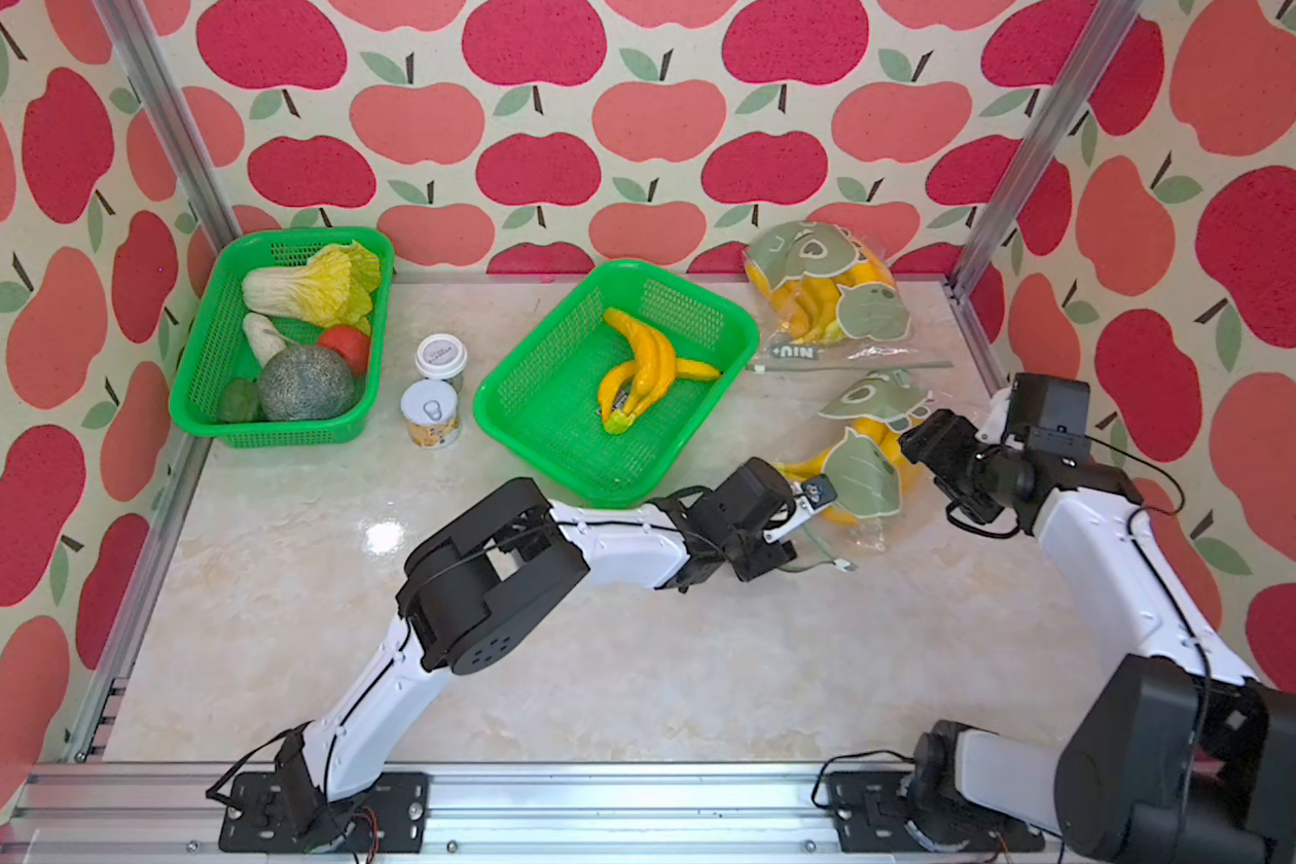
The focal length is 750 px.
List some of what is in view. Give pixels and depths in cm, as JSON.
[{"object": "pull-tab tin can", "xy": [430, 407], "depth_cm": 100.8}, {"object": "napa cabbage toy", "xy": [336, 286], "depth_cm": 108.6}, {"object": "green pepper toy", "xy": [241, 400], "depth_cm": 101.5}, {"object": "red tomato toy", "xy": [344, 338], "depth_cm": 106.6}, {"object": "green basket with vegetables", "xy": [287, 338], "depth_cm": 111.1}, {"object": "empty green plastic basket", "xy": [543, 396], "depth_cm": 107.7}]
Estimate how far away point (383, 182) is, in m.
1.134
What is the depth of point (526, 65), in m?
1.001
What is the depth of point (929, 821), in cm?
70.9
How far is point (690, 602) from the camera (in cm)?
90.0
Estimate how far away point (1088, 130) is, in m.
0.983
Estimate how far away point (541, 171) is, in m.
1.121
